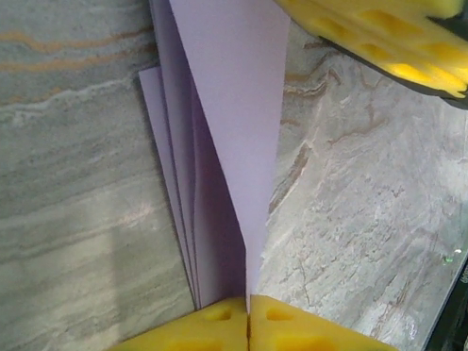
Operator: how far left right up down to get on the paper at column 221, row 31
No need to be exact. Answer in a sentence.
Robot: In its own frame, the gripper should go toward the paper at column 221, row 31 by 1 centimeter to the left and 7 centimeters up.
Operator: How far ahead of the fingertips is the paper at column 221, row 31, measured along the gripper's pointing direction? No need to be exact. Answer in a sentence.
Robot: Counting only the direction the gripper points, the paper at column 221, row 31 is ahead of the jaw tips by 1 centimeter.
